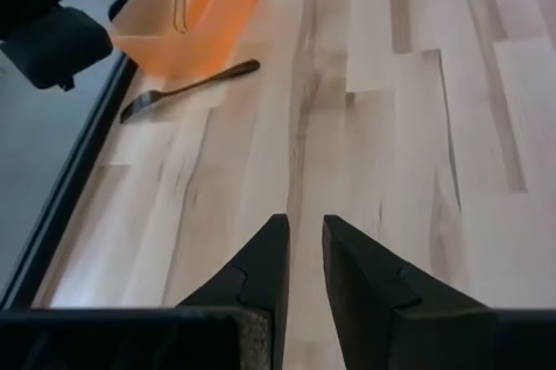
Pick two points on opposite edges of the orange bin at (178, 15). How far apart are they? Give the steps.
Physical size ≈ 15.6 cm
Edge pixels: (118, 13), (250, 13)
Size in pixels = 250 - 118 = 132 px
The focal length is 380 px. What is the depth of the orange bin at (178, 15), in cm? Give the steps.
Distance = focal length × physical size / size in pixels = 380 × 15.6 / 132 = 44.9 cm
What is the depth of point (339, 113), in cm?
34.8
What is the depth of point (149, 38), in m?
0.411
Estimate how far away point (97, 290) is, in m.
0.324
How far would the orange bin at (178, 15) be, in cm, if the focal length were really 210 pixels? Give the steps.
Distance = focal length × physical size / size in pixels = 210 × 15.6 / 132 = 24.8 cm
